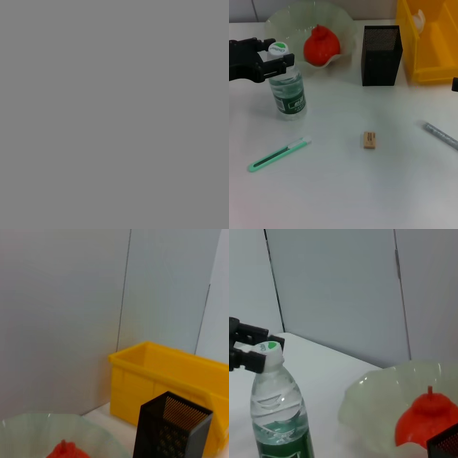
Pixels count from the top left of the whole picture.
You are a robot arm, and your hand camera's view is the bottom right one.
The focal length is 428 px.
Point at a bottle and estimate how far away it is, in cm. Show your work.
Pixel: (279, 412)
Endpoints: (250, 405), (302, 397)
Apparent size = sqrt((302 - 250)^2 + (405 - 397)^2) = 53 px
Physical size: about 5.6 cm
Distance = focal length * physical size / apparent size = 428 * 5.6 / 53 = 45.2 cm
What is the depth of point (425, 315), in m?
0.656
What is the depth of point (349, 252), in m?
0.769
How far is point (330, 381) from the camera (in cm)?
75.4
